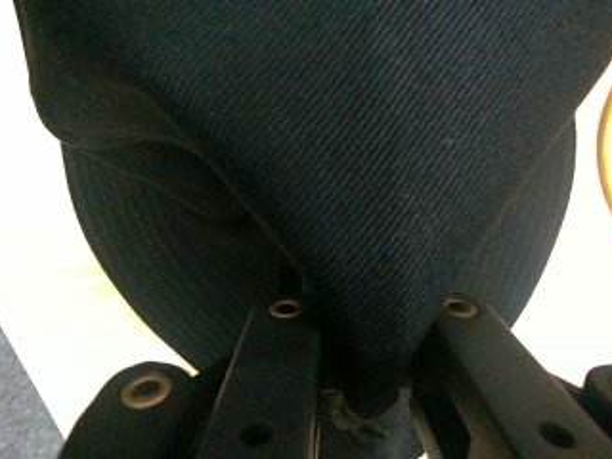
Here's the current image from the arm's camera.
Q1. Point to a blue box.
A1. not in the image

Q2. From pixel (0, 412), how far is pixel (354, 85)? Report lengths in millimetres. Just the number.
A2. 1101

Q3. Find the hat. Give the pixel, then the depth in millimetres.
A3. (354, 144), 64 mm

Q4. From this vantage point, how far off is pixel (261, 96)? Report lengths in millimetres. Just the number.
A4. 65

